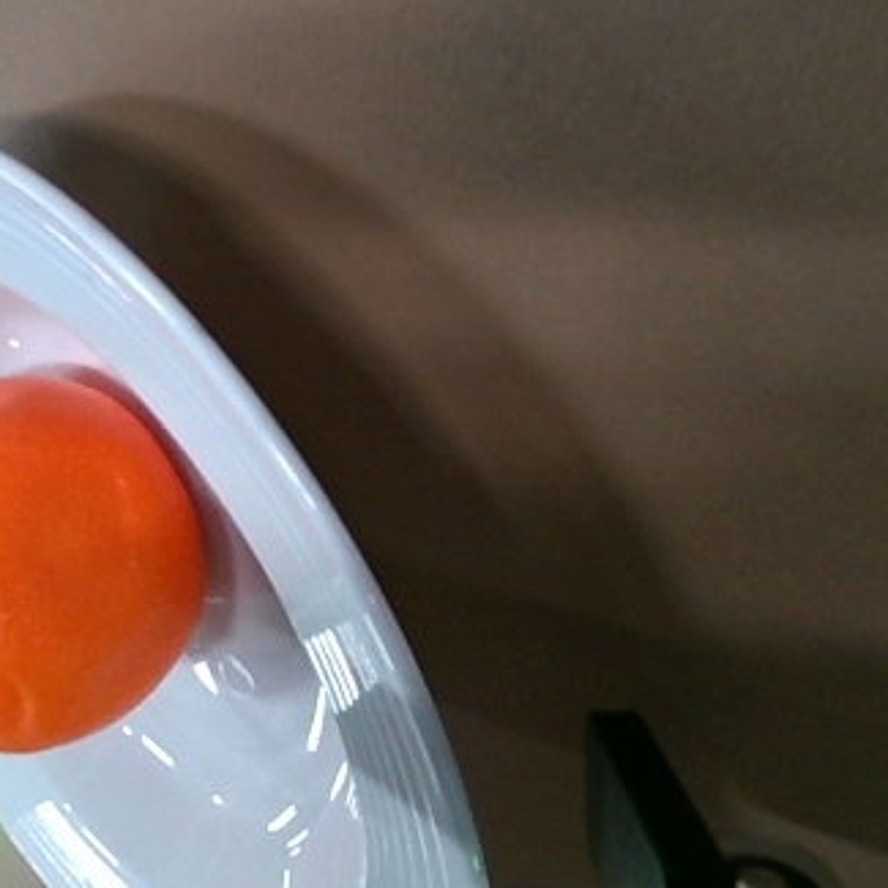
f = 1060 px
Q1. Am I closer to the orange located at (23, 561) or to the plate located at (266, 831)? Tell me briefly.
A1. It would be the orange.

